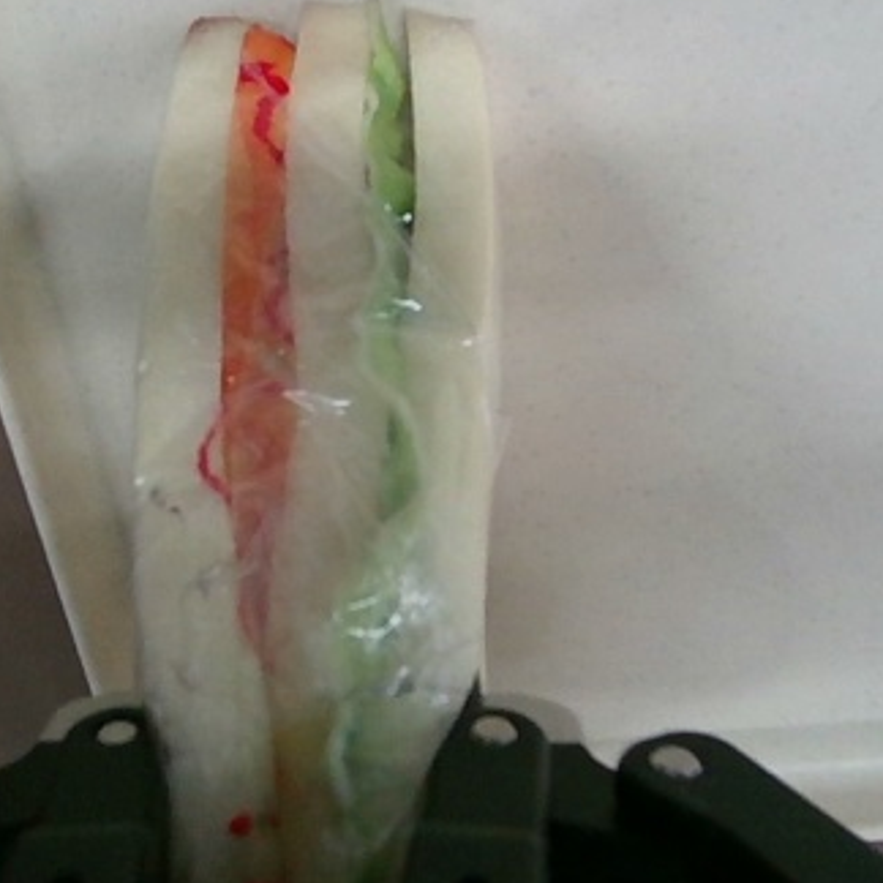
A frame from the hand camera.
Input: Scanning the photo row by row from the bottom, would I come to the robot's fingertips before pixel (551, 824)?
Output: no
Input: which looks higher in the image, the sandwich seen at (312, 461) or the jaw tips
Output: the sandwich seen at (312, 461)
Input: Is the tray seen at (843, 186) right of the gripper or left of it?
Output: right
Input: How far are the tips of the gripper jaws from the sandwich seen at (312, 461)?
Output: 6.4 cm
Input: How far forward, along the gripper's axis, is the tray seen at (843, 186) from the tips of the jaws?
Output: 2.4 cm
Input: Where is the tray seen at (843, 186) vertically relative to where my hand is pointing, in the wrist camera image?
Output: up 7.0 cm
